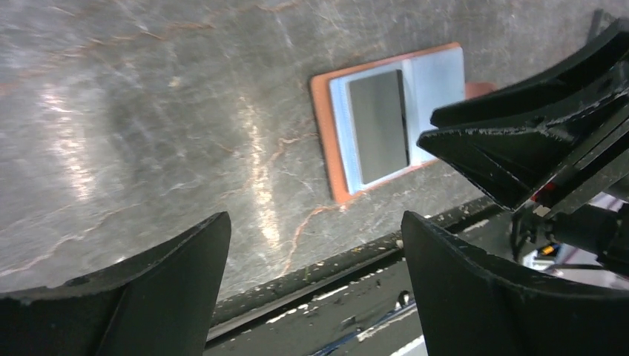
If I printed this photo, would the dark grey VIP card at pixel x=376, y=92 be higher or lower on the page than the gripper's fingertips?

higher

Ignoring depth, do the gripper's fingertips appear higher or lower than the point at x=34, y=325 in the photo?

higher

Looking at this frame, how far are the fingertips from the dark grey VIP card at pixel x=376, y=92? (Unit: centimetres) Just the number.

14.4

